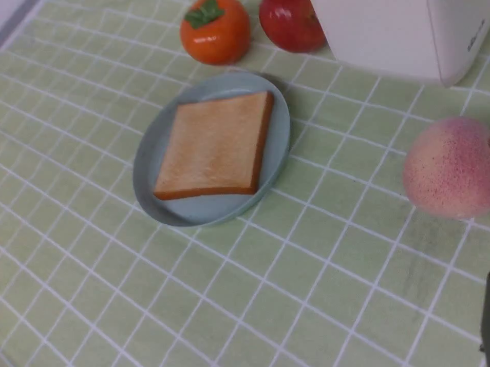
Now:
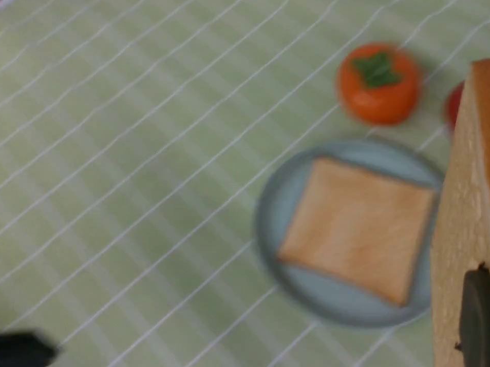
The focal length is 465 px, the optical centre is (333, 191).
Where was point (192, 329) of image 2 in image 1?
[101, 278]
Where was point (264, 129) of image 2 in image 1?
[142, 110]
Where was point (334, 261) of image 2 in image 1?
[197, 176]
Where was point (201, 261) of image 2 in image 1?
[103, 225]
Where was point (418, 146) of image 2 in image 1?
[260, 69]
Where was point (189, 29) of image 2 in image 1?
[82, 65]
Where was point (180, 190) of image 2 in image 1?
[84, 180]
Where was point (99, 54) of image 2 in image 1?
[21, 111]
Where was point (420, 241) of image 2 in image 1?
[264, 134]
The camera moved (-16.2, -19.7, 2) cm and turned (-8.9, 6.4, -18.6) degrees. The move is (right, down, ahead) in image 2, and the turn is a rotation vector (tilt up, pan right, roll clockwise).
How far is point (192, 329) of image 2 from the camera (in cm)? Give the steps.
Match in image 1: (101, 278)
Lens distortion: small
With the camera's turn undone = (101, 278) rotated by (8.9, -6.4, 18.6) degrees = (29, 118)
Shift in y = 118 − 329 = -211 px
Pixels from centre = 118 − 191 = -73 px
Depth = (focal length × move down − pixels from centre × move ahead) ÷ shift = (465 × (-19.7) − (-73) × 2) ÷ (-211) = (-9160.5 − (-146)) ÷ (-211) = -9014.5 ÷ (-211) = 42.7 cm
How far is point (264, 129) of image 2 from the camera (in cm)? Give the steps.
Match in image 1: (142, 110)
Lens distortion: small
With the camera's turn undone = (142, 110) rotated by (8.9, -6.4, 18.6) degrees = (120, -45)
Shift in y = -45 − 129 = -174 px
Pixels from centre = -45 − 191 = -236 px
Depth = (focal length × move down − pixels from centre × move ahead) ÷ shift = (465 × (-19.7) − (-236) × 2) ÷ (-174) = (-9160.5 − (-472)) ÷ (-174) = -8688.5 ÷ (-174) = 49.9 cm
